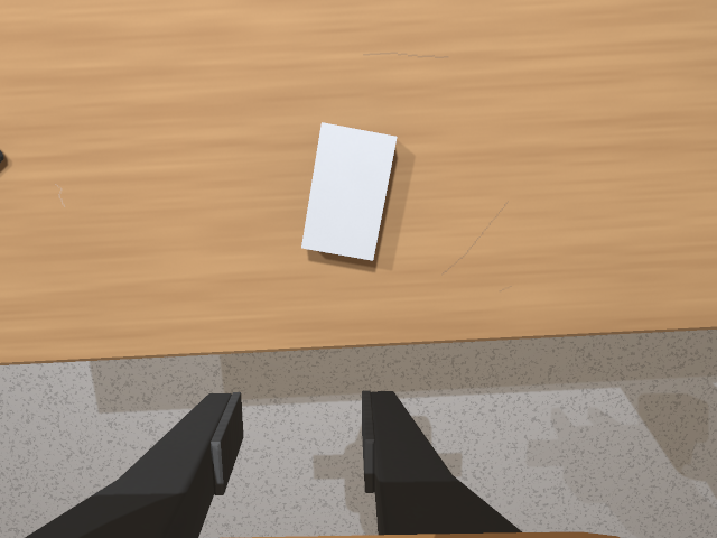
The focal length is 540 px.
(1) How much further from the lens than the point at 613,0 is the point at 573,363? Reply in plain English.
Solution: The point at 573,363 is 1.04 metres farther back.
(2) From where this photo was taken, how far away is the block seen at 347,191? Reply in plain English.
Solution: It's 0.19 metres away.
(3) What's the camera depth reading for the point at 597,105? Reply in plain English.
Solution: Roughly 0.20 metres.
(4) Tell me how far into the scene the point at 645,523 sits, measured from the camera. Reply in plain English.
Solution: The point at 645,523 sits about 1.34 metres away.
(5) I'd like to know the distance between the point at 598,511 and the block seen at 347,191. Reply in plain English.
Solution: Straight line: 1.43 metres.
(6) How far does the point at 573,363 sit from the point at 597,105? Reply in plain English.
Solution: Straight line: 1.14 metres.
